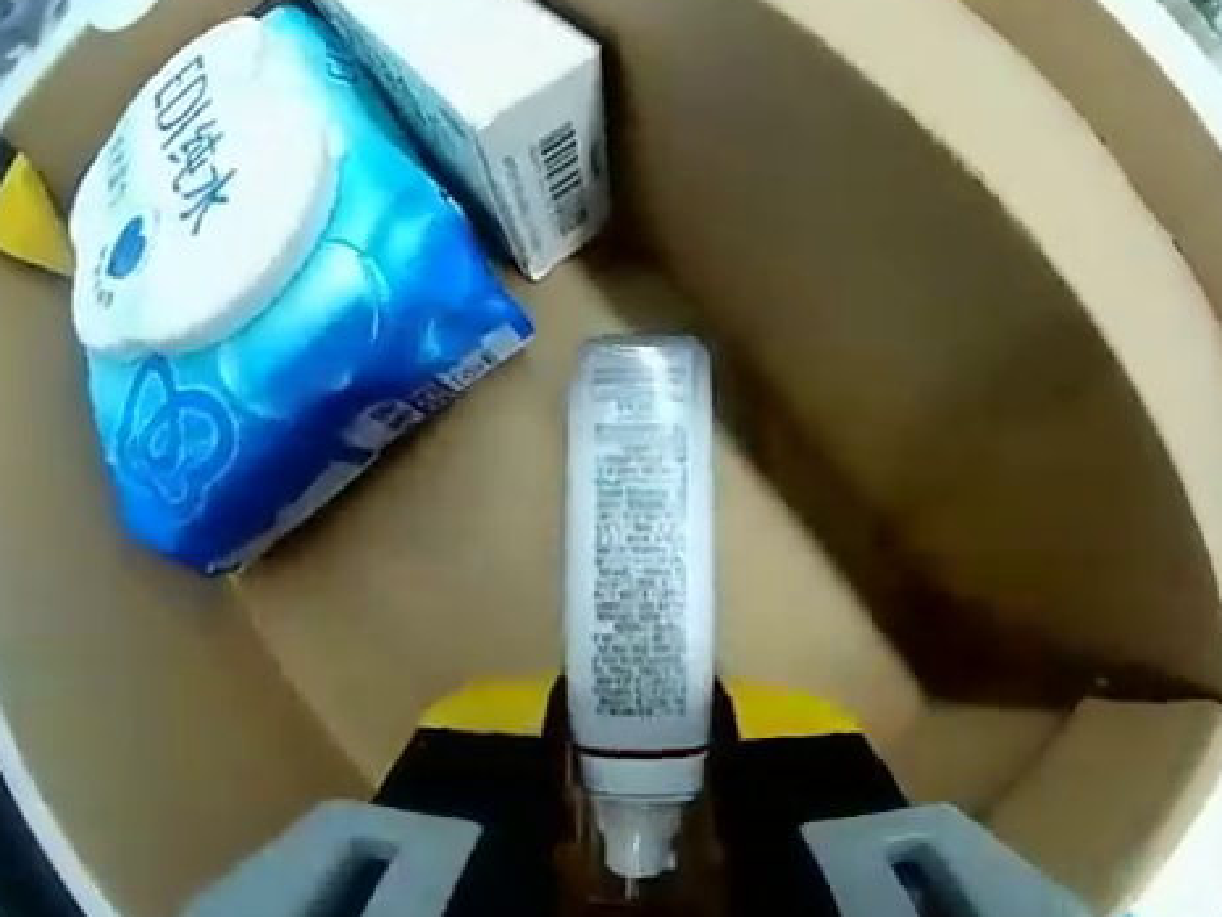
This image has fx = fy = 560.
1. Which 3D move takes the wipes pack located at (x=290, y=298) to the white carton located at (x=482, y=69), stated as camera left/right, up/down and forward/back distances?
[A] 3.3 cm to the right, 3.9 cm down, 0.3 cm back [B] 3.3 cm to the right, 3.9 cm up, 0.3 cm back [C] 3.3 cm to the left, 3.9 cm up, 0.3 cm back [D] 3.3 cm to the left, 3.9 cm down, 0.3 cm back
[B]
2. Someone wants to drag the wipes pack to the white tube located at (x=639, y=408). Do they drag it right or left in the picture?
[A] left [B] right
[B]
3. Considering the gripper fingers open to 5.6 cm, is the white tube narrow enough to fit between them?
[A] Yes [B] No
[A]
